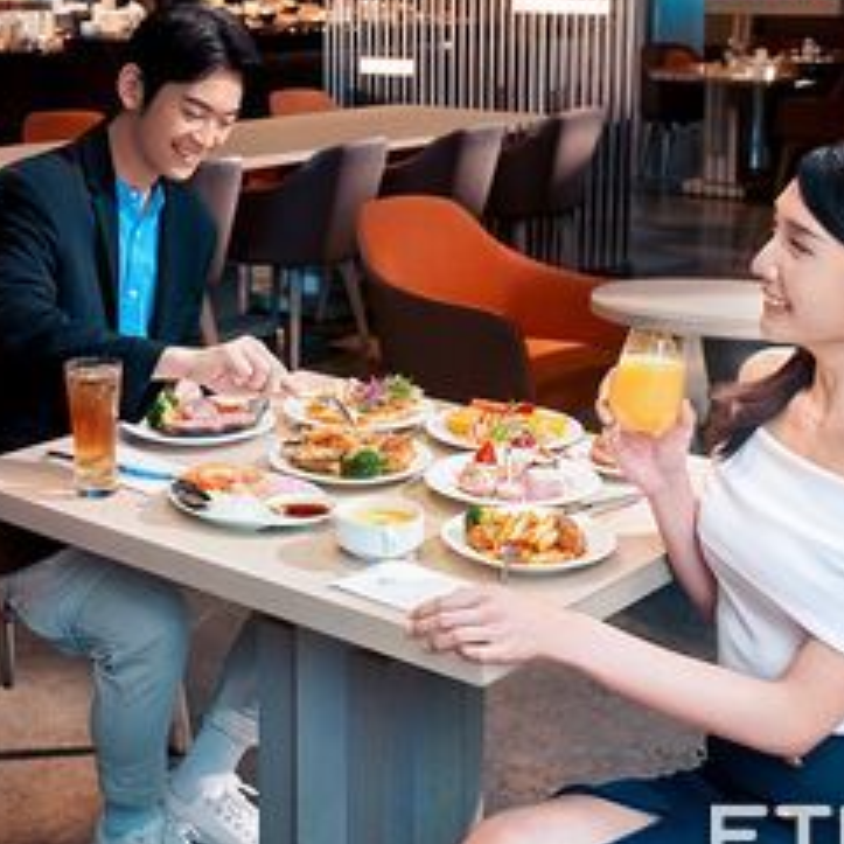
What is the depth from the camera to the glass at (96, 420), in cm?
199.7
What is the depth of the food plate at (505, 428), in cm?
232.6
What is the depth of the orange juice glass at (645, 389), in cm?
166.0
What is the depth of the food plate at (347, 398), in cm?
231.0
